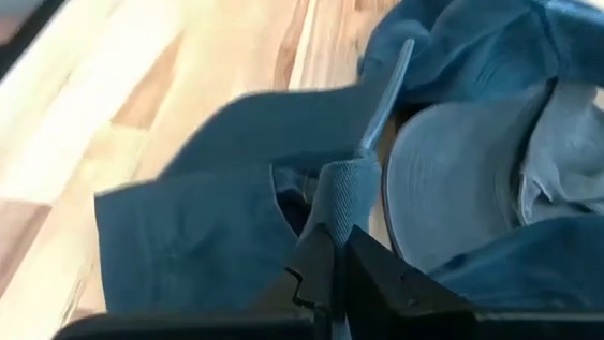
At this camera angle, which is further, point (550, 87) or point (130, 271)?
point (550, 87)

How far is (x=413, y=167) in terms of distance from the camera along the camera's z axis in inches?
9.18

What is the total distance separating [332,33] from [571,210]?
0.235 meters

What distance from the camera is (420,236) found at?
213 millimetres

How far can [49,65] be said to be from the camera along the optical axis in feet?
0.970

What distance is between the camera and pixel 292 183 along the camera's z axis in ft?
0.677

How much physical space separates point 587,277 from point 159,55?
324 millimetres

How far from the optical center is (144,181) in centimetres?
23.9

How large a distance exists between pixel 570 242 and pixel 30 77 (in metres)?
0.377

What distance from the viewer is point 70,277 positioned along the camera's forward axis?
205 millimetres

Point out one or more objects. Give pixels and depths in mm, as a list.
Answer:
- paler hat [451,177]: 230 mm

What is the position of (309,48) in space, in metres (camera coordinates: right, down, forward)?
(0.007, -0.108, 0.311)

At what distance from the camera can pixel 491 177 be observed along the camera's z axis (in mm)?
227

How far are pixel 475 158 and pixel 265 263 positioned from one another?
15.6 cm

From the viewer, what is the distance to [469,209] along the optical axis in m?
0.219

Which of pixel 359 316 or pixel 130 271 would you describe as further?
pixel 130 271

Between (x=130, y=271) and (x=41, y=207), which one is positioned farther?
(x=41, y=207)

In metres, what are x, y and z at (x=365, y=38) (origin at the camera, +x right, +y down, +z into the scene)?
(0.058, -0.121, 0.319)
